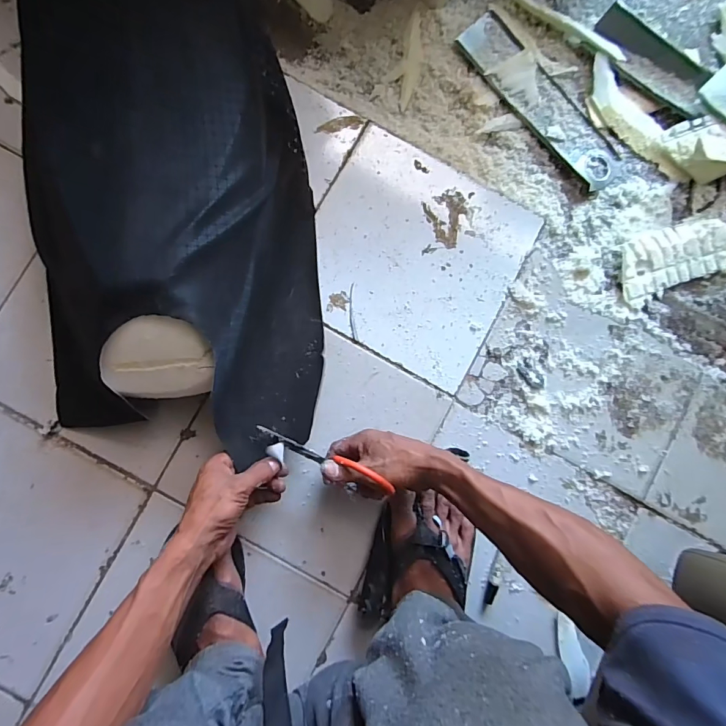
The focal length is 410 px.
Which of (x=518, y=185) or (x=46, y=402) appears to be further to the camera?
(x=518, y=185)

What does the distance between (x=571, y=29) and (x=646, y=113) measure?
0.542 ft

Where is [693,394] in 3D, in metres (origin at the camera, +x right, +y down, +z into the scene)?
(0.461, 0.040, 0.609)

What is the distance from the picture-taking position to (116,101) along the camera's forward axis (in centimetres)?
40.4

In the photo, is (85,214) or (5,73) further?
(5,73)

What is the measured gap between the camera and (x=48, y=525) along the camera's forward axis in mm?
517

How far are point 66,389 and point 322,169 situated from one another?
449 millimetres

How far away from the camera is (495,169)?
0.590m

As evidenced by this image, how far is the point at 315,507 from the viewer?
55.8 centimetres

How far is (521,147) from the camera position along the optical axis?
23.43 inches

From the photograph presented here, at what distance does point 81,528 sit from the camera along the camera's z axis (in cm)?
52.3

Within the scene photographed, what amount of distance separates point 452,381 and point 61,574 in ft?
1.848

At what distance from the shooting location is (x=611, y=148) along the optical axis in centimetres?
60.5

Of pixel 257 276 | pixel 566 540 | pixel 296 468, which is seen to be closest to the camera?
pixel 566 540

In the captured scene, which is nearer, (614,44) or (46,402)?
(46,402)

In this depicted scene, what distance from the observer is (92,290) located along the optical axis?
1.325ft

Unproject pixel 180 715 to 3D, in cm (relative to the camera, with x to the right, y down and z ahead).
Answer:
(-14.5, 27.5, 33.6)

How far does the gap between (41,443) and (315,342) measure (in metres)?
0.374

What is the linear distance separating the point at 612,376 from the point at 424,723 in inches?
21.14

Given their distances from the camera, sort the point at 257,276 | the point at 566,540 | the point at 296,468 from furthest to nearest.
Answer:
the point at 296,468, the point at 257,276, the point at 566,540

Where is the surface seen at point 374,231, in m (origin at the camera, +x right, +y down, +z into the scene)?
(0.015, -0.188, 0.570)

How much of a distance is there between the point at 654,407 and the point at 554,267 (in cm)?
23.8

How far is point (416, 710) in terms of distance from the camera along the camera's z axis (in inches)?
7.74
